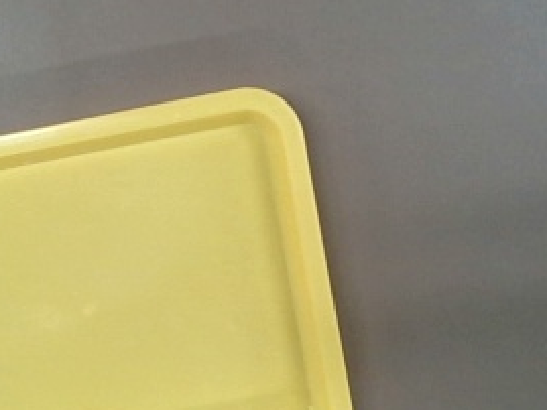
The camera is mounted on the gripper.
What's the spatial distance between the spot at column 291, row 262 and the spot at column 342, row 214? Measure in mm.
50 mm

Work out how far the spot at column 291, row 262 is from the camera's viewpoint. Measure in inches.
21.8 in

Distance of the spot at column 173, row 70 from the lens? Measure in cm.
53.6 cm

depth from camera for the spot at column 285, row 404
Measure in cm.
57.5 cm

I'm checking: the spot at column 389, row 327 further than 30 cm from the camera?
Yes

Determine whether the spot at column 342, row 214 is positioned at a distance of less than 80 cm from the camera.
Yes

